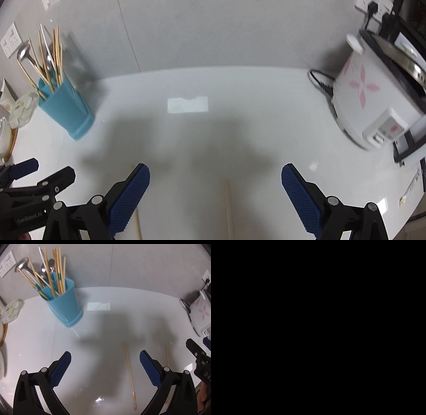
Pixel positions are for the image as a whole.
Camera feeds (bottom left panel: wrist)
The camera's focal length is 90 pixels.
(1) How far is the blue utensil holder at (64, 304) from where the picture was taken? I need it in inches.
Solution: 6.9 inches
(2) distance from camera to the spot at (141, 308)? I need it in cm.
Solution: 30.7 centimetres
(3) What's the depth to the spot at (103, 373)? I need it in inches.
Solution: 8.5 inches
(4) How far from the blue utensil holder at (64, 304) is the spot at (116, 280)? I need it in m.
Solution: 0.241 metres
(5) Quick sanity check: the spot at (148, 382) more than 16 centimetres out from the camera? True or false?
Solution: true
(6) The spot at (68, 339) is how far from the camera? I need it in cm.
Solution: 25.0 centimetres
